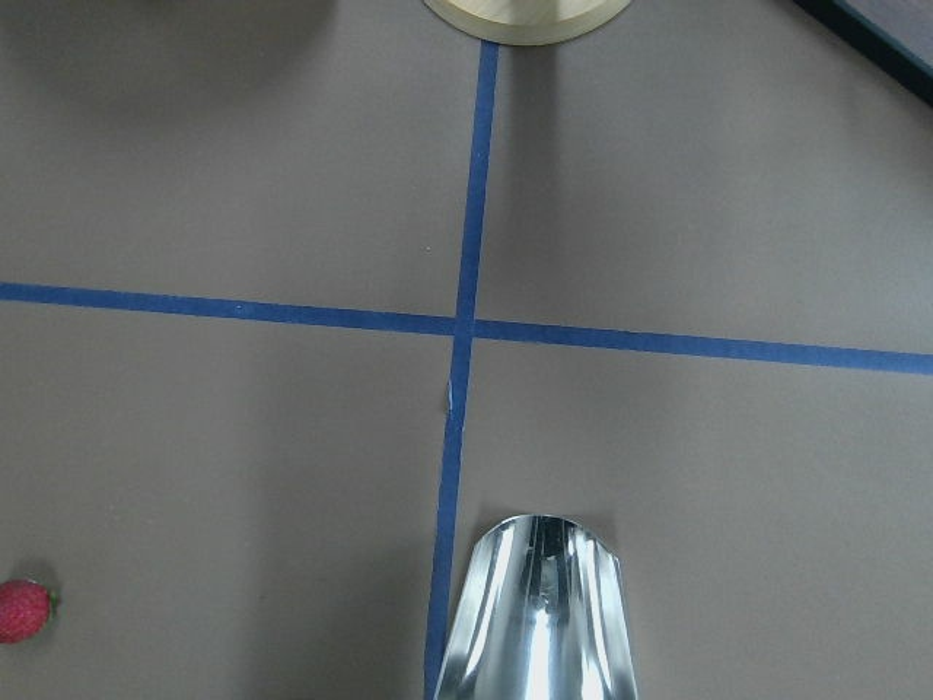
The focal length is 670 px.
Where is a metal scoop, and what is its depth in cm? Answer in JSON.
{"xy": [540, 633], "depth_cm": 32.4}
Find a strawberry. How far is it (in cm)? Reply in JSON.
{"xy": [26, 604], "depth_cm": 33.9}
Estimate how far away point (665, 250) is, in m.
0.354
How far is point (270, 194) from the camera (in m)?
0.368
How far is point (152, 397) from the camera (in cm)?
36.4
